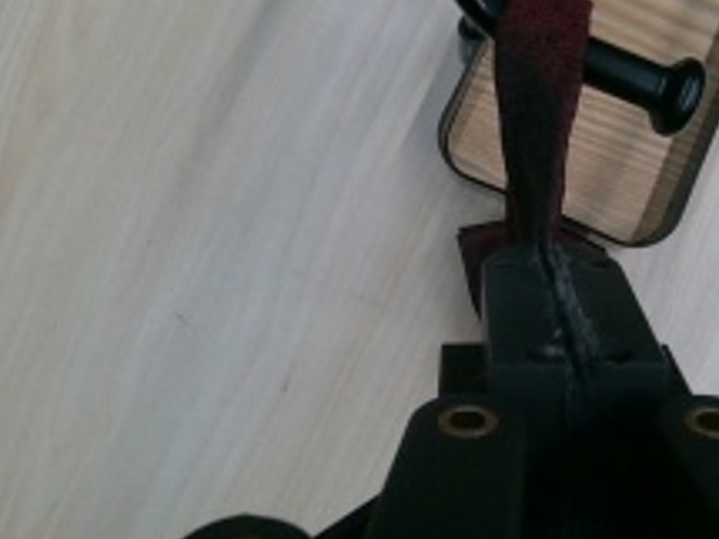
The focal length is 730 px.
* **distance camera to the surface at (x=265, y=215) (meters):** 0.31
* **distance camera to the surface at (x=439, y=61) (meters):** 0.30
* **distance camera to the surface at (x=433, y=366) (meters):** 0.30
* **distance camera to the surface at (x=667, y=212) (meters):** 0.28
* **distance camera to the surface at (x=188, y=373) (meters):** 0.32
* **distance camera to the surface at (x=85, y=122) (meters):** 0.33
